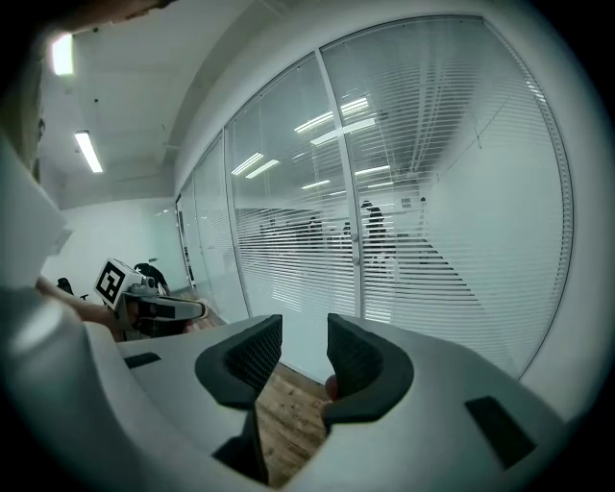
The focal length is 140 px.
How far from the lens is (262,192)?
3.112ft

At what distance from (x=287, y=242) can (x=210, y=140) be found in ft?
5.463

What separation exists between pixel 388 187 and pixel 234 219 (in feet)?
3.909

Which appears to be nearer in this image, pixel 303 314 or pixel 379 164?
pixel 379 164

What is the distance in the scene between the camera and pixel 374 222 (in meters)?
0.587

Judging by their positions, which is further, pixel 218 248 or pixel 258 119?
pixel 218 248

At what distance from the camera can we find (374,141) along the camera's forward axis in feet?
1.693

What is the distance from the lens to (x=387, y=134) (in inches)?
18.73

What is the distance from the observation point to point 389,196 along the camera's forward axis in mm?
532

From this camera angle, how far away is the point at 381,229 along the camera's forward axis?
1.886ft

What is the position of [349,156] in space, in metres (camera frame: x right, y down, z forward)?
(0.193, -0.395, 0.589)

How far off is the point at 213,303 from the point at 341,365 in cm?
269.4

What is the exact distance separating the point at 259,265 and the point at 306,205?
620mm

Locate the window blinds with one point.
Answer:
[432, 212]

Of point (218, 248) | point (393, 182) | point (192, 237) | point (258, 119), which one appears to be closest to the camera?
point (393, 182)

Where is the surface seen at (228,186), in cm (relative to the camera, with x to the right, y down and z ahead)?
(-72.9, -52.4, 120.9)

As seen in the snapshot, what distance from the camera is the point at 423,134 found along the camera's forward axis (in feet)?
1.294

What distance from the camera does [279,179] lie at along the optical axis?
0.849 metres
